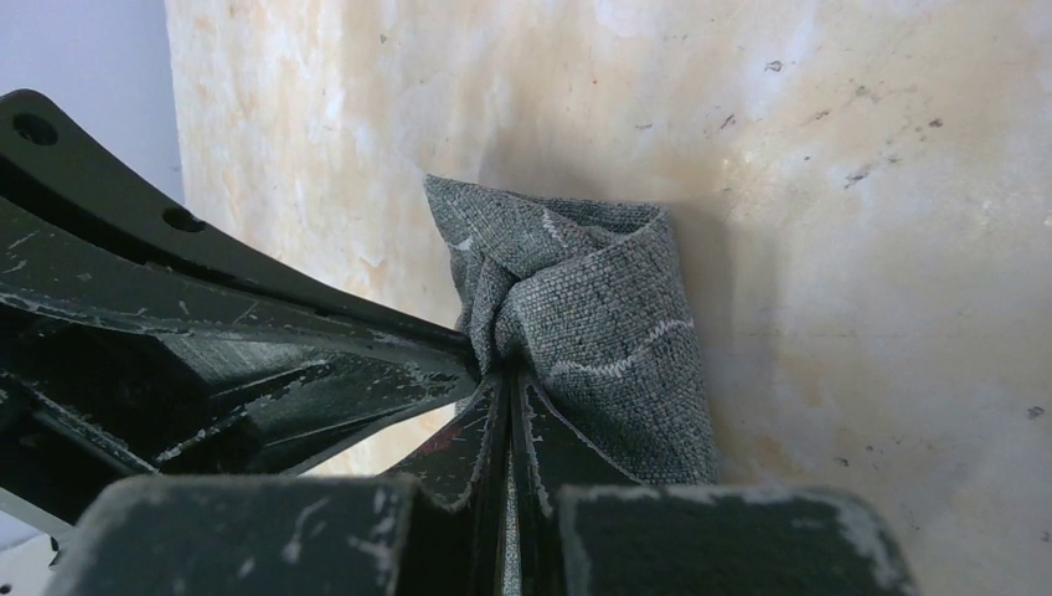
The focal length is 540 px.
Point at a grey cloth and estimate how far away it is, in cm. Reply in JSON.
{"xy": [567, 282], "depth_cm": 10.3}
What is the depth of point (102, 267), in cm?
10.9
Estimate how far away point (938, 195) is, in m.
0.079
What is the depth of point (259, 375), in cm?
12.9
